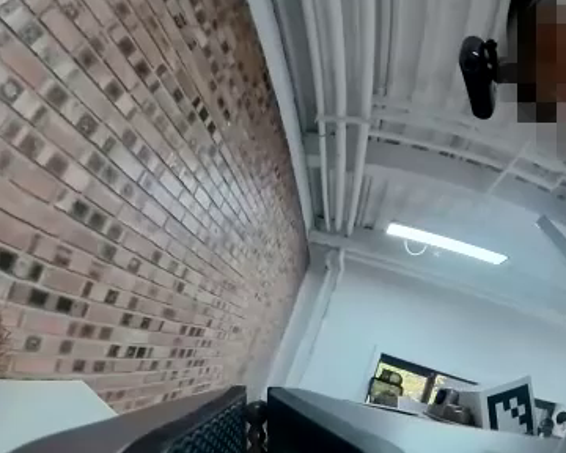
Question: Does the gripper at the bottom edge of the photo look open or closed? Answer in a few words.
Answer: Closed, or nearly so

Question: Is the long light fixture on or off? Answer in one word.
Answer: On

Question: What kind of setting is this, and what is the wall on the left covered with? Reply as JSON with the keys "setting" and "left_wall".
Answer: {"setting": "indoor room", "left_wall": "brick"}

Question: Compute the depth of the spot located at (253,431) in camera coordinates. Give it in m.
Answer: 0.08 meters.

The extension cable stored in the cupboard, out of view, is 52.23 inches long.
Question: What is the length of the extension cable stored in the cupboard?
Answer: The extension cable is 52.23 inches long.

